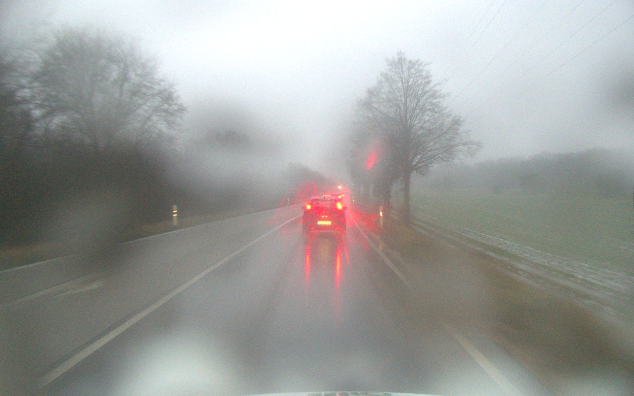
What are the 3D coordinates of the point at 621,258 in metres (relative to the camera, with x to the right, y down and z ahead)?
(18.94, 3.82, 33.70)

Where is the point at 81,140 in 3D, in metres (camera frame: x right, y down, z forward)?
(-13.10, -2.81, 29.05)

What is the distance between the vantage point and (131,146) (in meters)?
29.2

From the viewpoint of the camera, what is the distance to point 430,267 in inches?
463

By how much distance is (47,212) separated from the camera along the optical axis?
20.5 meters

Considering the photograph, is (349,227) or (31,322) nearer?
(31,322)

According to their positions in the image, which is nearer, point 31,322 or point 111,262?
point 31,322

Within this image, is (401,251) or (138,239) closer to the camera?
(401,251)

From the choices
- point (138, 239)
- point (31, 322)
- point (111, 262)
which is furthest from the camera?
point (138, 239)

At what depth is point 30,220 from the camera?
1860 cm

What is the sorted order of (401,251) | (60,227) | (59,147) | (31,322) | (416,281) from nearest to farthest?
(31,322)
(416,281)
(401,251)
(60,227)
(59,147)

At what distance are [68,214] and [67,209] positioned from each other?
0.75ft

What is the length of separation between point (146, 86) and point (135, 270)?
27.3 meters

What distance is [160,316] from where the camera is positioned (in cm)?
673

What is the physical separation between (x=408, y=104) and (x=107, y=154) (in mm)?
21962

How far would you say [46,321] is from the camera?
6293 mm

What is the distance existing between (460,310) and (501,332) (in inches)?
54.4

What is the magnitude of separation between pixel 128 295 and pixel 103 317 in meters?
1.27

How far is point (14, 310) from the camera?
6854mm

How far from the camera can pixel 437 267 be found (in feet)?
38.8

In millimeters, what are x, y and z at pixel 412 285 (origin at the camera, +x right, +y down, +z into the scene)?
(1566, 1509, 9255)

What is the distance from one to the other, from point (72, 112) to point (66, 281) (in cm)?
2093

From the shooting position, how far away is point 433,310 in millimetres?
6993
